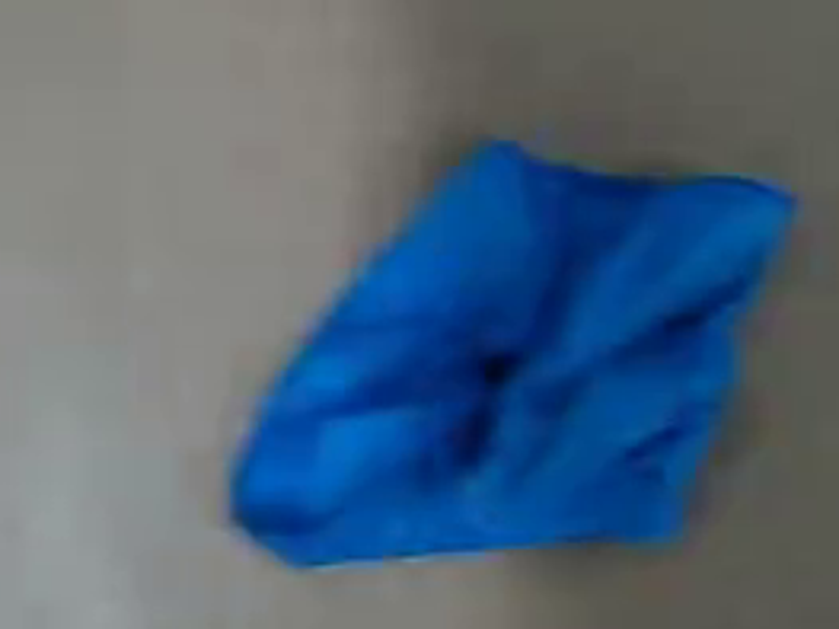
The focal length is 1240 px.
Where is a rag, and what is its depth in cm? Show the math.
Position in the image: (515, 359)
Endpoints: (330, 308), (714, 436)
Size in pixels = √((714 - 330)² + (436 - 308)²) = 405 px
Actual size ≈ 14.4 cm
Depth = focal length · actual size / size in pixels = 1240 · 14.4 / 405 = 44.1 cm
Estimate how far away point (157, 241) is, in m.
0.43
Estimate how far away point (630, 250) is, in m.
0.42
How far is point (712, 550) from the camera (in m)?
0.46
